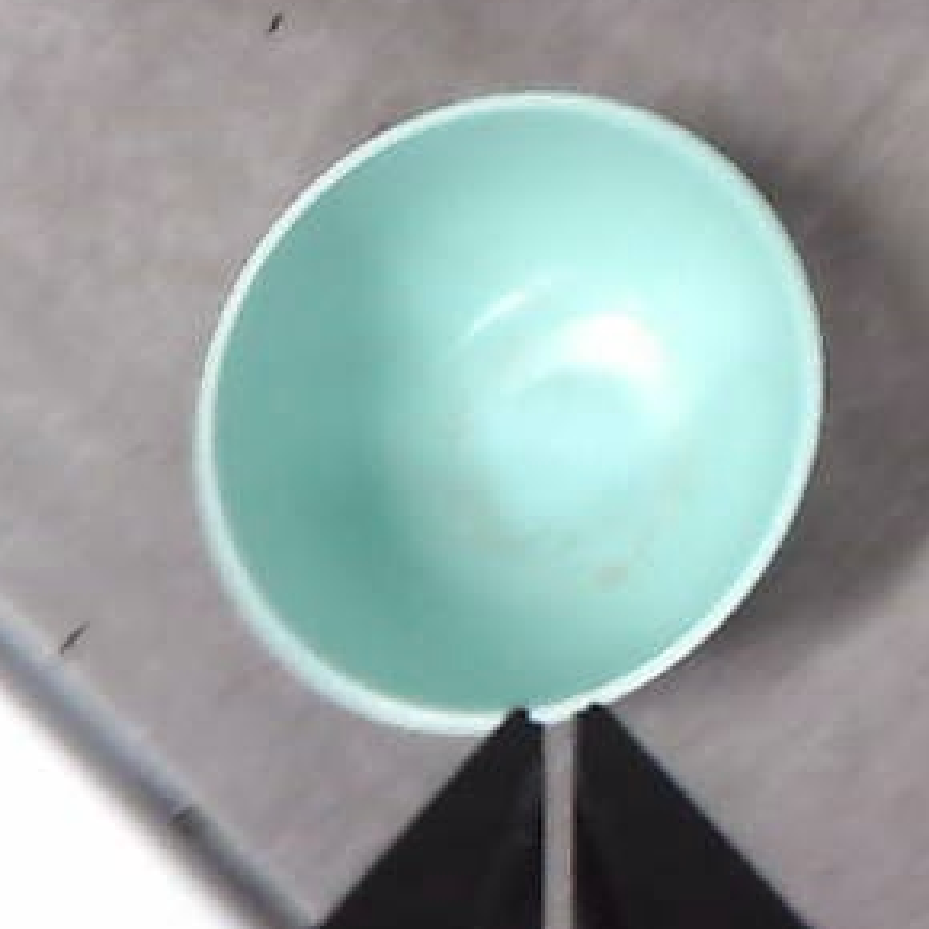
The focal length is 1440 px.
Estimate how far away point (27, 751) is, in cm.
33.6
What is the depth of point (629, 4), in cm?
34.2
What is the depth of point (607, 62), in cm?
34.0
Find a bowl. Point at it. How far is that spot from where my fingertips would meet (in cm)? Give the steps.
Where the fingertips would meet: at (562, 756), depth ≈ 12.3 cm
Bowl: at (514, 382), depth ≈ 32.2 cm
Ahead = object depth - fingertip depth = 32.2 - 12.3 = 19.9 cm
Right of the fingertips ≈ -0.9 cm
Down from the fingertips ≈ -3.6 cm
Distance = sqrt(ahead^2 + right^2 + down^2) = sqrt(19.9^2 + (-0.9)^2 + (-3.6)^2) = 20.2 cm
